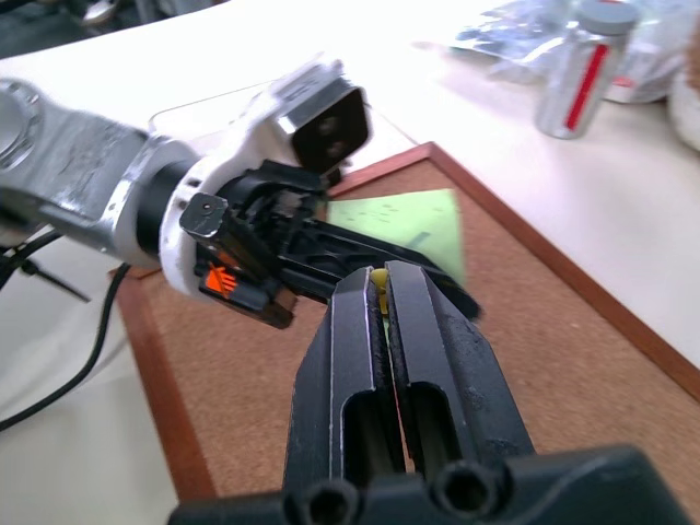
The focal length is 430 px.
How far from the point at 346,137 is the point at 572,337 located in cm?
20.9

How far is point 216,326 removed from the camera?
289 mm

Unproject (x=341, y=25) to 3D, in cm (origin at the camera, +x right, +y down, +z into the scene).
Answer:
(-0.6, -33.4, 60.4)

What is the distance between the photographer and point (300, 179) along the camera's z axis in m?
0.171

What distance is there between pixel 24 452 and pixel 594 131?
0.544 meters

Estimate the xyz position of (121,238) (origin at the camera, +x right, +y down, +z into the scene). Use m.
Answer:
(-0.092, -0.010, 0.176)

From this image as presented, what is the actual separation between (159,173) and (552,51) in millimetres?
436

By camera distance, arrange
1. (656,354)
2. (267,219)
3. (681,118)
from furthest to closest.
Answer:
1. (681,118)
2. (656,354)
3. (267,219)

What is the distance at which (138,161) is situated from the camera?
0.589ft

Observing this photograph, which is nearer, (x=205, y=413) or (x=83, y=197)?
(x=83, y=197)

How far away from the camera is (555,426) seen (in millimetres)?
251

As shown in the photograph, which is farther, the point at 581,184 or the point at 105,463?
the point at 581,184

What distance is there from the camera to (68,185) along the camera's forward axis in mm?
176

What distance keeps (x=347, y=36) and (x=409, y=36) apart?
8.6cm

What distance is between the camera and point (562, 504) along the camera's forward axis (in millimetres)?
43

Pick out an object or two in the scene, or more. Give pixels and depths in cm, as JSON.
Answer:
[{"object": "yellow pushpin", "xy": [378, 284], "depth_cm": 9.5}]

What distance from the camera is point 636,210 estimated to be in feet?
1.252

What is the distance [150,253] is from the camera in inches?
7.42
